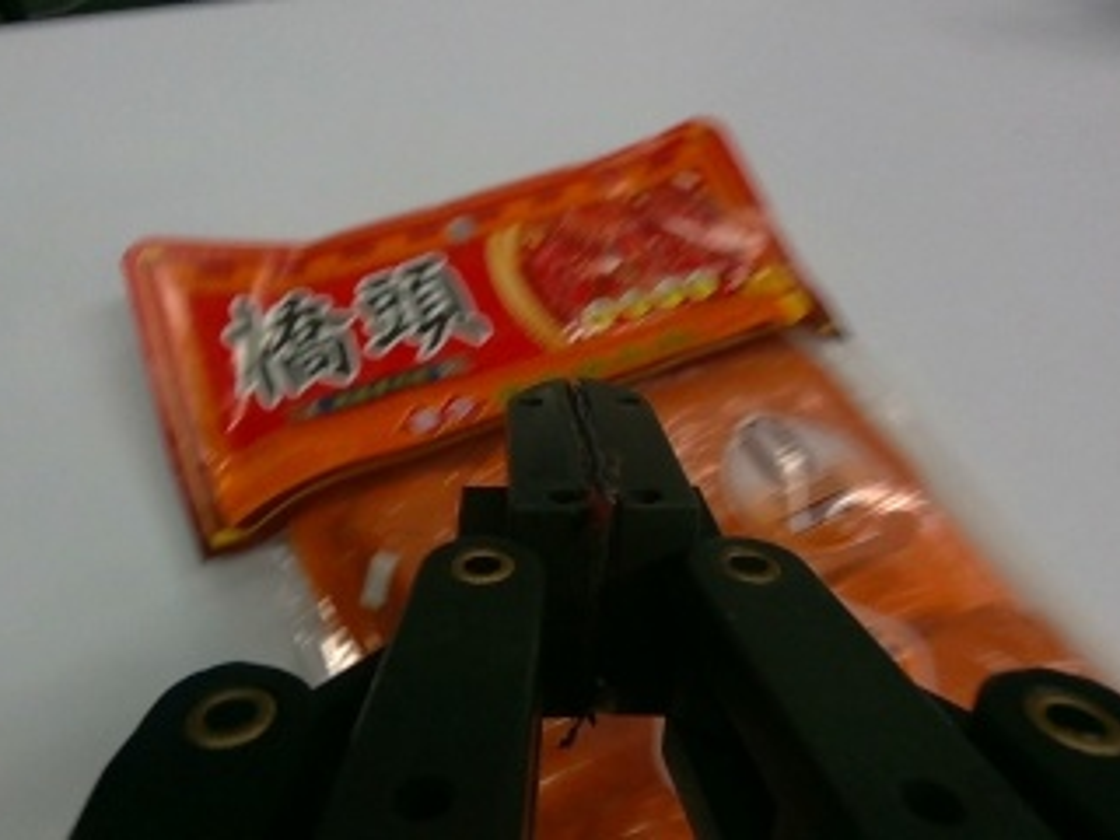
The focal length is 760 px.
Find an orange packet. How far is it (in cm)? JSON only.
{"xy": [344, 348], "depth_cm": 19.9}
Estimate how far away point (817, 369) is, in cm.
19.6
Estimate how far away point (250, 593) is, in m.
0.165
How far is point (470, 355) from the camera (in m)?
0.201
